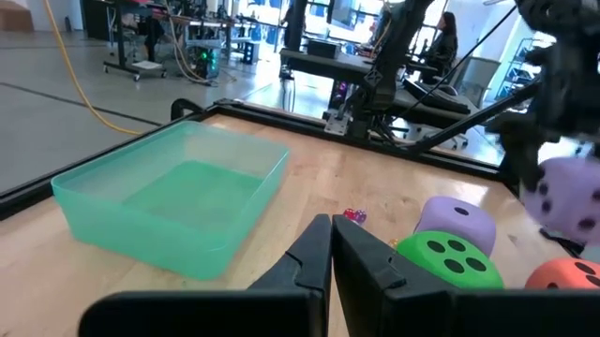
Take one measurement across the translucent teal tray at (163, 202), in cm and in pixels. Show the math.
True size: about 20.3 cm
Edges: (87, 163), (258, 218)
Apparent size = sqrt((258 - 87)^2 + (218 - 163)^2) = 180 px
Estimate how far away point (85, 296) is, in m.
0.259
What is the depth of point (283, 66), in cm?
120.3
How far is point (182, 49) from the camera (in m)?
4.049
